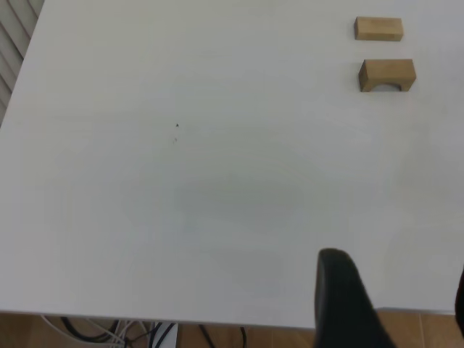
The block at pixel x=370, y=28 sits 59.5 cm from the camera.
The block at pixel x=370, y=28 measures 3.1 cm across.
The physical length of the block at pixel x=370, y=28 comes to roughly 6.2 cm.
